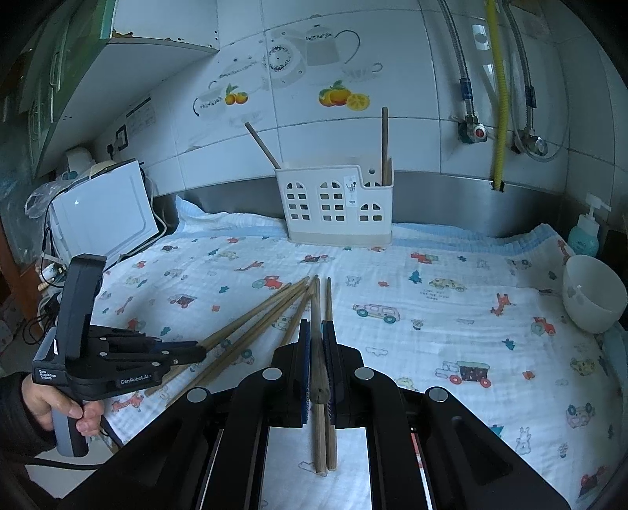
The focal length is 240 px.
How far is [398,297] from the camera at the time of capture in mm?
285

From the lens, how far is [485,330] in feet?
0.691

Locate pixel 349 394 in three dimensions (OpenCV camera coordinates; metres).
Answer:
(0.012, 0.044, 0.074)

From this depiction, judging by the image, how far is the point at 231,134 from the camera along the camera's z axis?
19.16 inches

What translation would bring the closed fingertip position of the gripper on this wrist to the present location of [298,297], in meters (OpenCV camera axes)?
(-0.020, 0.002, 0.180)

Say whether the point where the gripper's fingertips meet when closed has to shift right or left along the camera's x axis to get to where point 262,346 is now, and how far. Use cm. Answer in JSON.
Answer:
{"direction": "left", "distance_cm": 5.5}

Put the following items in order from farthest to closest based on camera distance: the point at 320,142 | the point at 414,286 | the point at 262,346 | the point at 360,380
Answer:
the point at 320,142, the point at 414,286, the point at 262,346, the point at 360,380

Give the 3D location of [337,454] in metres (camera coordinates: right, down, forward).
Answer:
(0.018, 0.139, 0.139)

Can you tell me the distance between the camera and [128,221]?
1.722ft

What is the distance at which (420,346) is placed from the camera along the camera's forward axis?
0.709ft

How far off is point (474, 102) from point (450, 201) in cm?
20.9

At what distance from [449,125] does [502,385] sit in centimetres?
42.7

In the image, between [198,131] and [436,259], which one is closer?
[436,259]

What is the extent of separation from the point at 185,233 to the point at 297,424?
0.653 m

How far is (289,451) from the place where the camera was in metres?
0.145

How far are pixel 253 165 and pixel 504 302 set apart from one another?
0.553 m

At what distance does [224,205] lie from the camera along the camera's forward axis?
0.575 m

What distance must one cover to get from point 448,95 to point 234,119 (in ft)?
1.501

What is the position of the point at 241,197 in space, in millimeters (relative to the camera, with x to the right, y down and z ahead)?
(-171, -167, 545)

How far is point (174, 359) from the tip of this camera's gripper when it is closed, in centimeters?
15.2

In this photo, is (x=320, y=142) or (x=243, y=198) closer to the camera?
(x=320, y=142)

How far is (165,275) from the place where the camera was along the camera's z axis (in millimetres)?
405

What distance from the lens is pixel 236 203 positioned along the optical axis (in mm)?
559

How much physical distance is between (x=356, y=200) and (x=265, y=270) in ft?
0.593

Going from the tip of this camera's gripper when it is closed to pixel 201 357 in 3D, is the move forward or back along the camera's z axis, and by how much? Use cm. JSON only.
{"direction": "forward", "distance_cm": 9.1}

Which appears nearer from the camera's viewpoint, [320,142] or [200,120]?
[320,142]

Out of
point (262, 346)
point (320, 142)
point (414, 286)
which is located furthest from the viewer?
point (320, 142)
